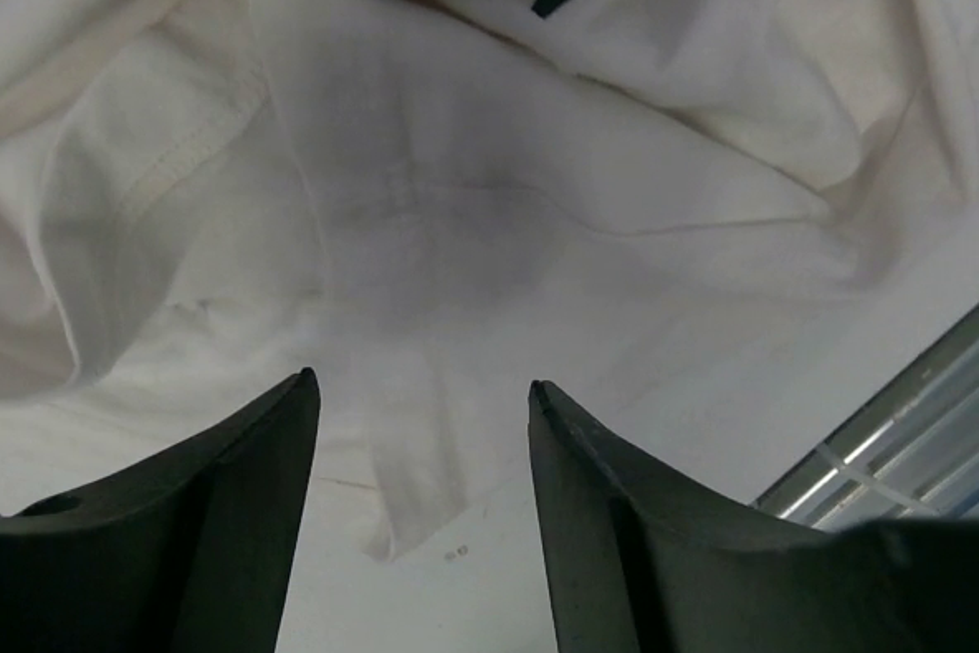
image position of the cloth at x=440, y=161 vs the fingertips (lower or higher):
higher
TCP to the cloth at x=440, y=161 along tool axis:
4.8 cm
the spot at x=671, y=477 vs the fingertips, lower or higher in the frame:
lower
